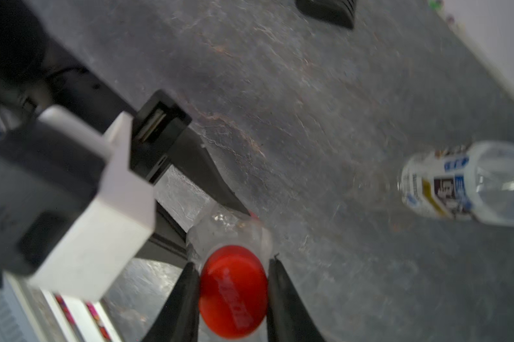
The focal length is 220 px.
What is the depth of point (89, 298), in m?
0.065
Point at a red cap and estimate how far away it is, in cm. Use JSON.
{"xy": [233, 279], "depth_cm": 8.7}
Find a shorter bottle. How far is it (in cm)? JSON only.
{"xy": [474, 181], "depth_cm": 16.9}
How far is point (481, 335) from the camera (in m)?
0.307
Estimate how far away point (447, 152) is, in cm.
20.2
